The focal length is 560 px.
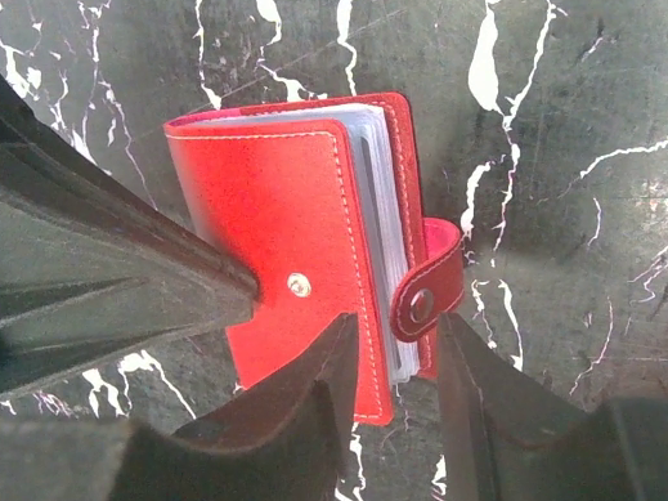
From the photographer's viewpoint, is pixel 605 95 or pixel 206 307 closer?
pixel 605 95

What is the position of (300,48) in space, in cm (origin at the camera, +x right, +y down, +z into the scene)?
(-1.0, -6.2, 17.5)

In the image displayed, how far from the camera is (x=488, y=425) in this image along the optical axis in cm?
7.0

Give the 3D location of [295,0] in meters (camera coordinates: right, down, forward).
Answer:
(-0.011, -0.075, 0.169)

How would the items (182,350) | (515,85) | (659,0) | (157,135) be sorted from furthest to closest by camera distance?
(182,350)
(157,135)
(515,85)
(659,0)

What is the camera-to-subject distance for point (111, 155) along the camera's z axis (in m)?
0.225

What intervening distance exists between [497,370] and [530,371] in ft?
0.350

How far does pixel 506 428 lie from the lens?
0.066m

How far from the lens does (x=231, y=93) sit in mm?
192

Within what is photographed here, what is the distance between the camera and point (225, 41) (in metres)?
0.185

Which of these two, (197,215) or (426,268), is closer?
(426,268)

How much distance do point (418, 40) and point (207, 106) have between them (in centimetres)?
7.8

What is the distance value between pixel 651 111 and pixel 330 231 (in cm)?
9.5

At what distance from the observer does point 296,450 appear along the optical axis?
6.9cm

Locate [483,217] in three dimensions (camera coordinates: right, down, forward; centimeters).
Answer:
(4.8, -1.1, 17.4)

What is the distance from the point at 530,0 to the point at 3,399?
0.583ft

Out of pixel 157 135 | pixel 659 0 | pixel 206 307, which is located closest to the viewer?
pixel 659 0

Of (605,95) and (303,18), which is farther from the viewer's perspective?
(303,18)

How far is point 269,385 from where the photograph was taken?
9.6 cm

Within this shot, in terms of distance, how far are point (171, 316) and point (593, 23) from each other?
0.146 metres

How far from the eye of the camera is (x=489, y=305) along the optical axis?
0.613 ft

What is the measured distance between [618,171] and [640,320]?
0.164 feet

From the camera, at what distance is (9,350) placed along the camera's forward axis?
0.550ft
